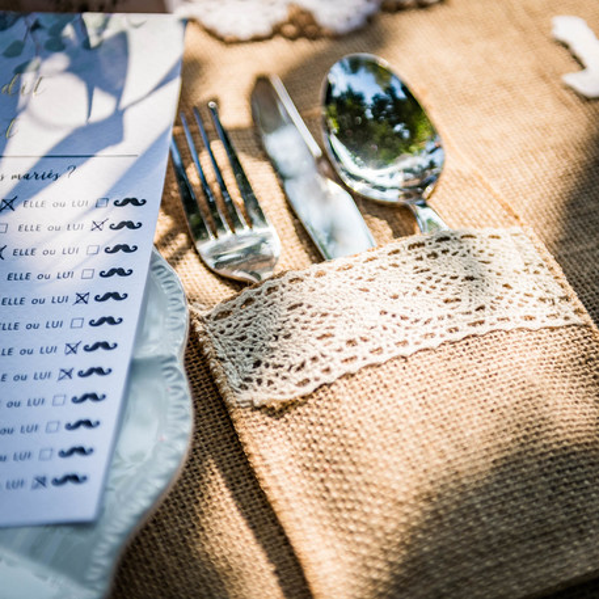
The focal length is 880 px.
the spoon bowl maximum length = 2.5 inches
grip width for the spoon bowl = 1.4 inches
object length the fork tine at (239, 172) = 1.6 inches
